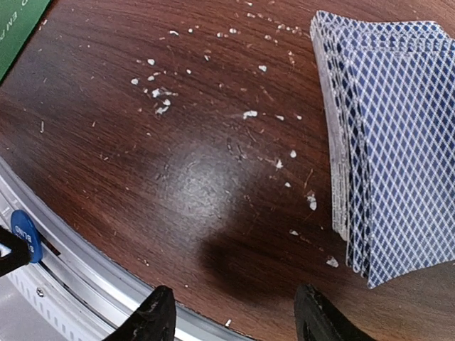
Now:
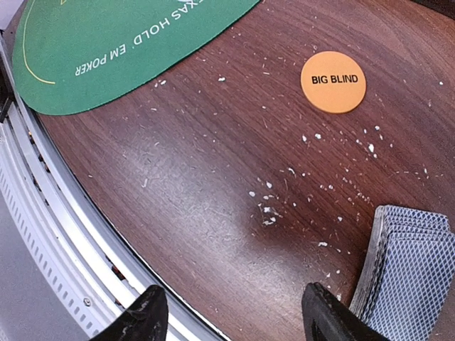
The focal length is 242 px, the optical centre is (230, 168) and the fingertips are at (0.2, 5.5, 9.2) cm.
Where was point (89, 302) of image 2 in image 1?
[42, 292]
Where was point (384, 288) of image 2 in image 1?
[375, 145]
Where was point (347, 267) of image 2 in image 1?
[305, 143]
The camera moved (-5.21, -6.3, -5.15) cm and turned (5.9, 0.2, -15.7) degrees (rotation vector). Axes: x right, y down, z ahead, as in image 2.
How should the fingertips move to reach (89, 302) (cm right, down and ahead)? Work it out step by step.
Match in image 1: (42, 292)
Lens distortion: too large to triangulate
Depth by eye ≈ 19.4 cm
Right of the camera ≈ -14.7 cm
Down from the camera ≈ 13.8 cm
Offset = (right, down, depth) - fingertips = (-14.7, 13.8, 19.4) - (0.2, 5.5, 9.2) = (-14.9, 8.3, 10.2) cm
Between the fingers? no
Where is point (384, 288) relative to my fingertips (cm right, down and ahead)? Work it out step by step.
Match in image 1: (375, 145)
Lens distortion: too large to triangulate
Depth by eye ≈ 11.8 cm
Right of the camera ≈ 9.7 cm
Down from the camera ≈ 7.5 cm
Offset = (right, down, depth) - fingertips = (9.7, 7.5, 11.8) - (0.2, 5.5, 9.2) = (9.5, 2.0, 2.6) cm
Between the fingers? no
